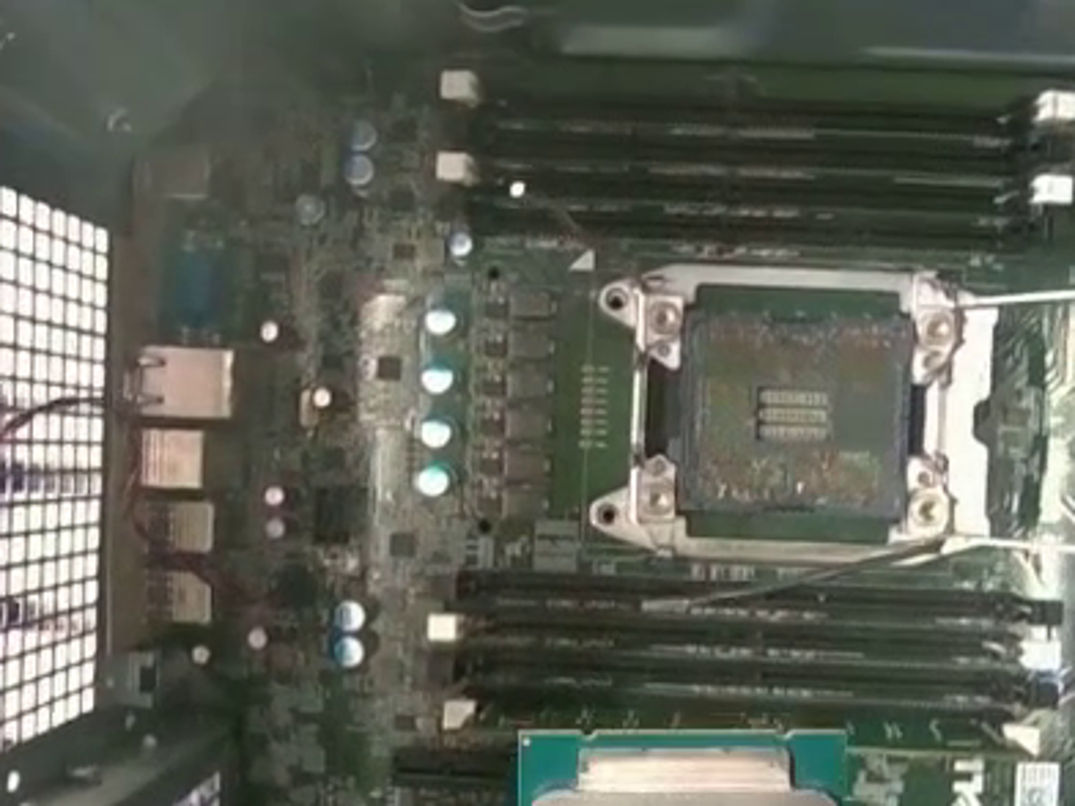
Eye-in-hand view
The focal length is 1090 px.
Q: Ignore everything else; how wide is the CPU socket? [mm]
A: 85
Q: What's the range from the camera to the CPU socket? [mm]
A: 283
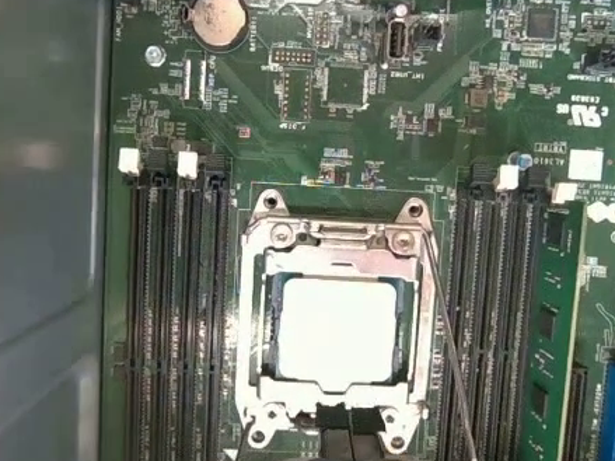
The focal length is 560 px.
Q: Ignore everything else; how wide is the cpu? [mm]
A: 45
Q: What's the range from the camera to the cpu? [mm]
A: 213
